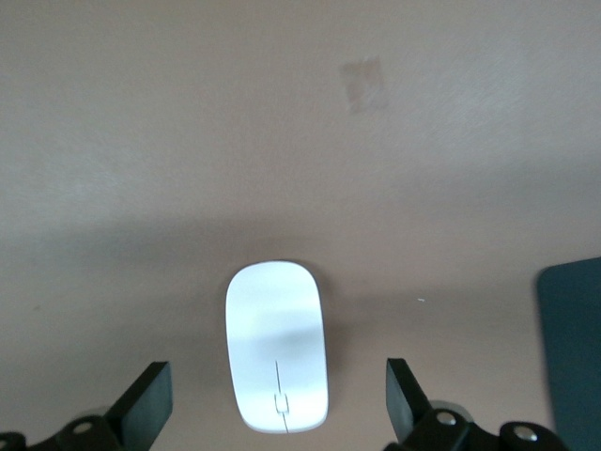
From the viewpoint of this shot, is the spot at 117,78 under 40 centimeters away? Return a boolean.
true
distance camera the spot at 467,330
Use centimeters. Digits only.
23.4
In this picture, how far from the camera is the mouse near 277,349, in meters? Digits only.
0.231
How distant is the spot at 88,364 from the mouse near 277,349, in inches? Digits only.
5.1
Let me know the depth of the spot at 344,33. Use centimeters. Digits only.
20.7
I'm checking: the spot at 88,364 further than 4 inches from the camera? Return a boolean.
true
